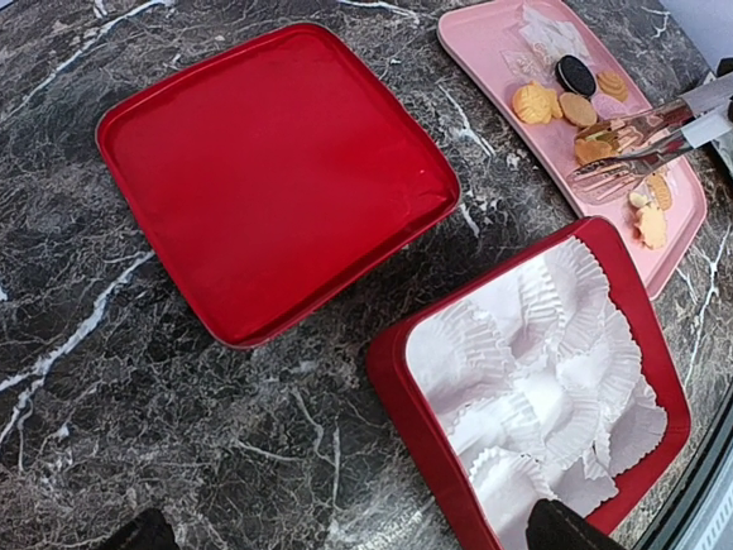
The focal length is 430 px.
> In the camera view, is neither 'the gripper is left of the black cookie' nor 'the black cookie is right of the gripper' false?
Yes
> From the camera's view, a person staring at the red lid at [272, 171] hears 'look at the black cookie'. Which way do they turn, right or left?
Right
